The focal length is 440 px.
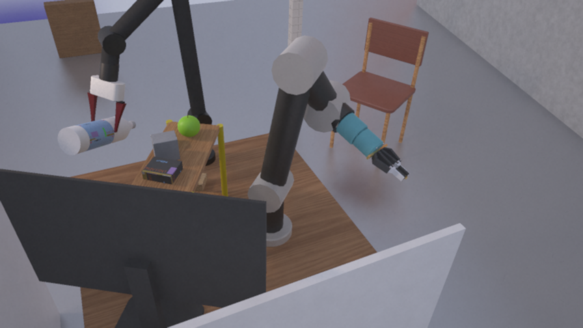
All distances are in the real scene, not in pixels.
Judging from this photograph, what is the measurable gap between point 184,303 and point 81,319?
1100mm

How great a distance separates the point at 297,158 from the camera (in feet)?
6.013

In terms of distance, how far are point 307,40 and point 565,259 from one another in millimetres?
2182

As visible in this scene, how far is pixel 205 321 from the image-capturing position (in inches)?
32.44

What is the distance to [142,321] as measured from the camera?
44.68 inches

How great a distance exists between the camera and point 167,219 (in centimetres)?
93.2

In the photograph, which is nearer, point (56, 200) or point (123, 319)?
point (56, 200)

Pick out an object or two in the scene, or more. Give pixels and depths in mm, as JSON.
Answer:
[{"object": "box", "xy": [162, 170], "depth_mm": 1198}, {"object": "bottle", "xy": [93, 135], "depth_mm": 1417}]

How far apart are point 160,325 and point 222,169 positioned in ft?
1.878

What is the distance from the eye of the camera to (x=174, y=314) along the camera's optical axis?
4.001ft

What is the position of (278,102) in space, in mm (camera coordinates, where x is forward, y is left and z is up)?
(1148, 33, 160)

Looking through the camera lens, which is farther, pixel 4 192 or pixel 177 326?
pixel 4 192

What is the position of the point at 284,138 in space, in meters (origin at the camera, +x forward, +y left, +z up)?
(1.198, 0.019, 0.070)

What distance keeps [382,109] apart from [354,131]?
66.20 inches

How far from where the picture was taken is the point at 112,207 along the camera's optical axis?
0.934 m

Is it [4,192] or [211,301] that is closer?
[4,192]

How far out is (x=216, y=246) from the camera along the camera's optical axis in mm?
962

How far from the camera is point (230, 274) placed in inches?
39.85
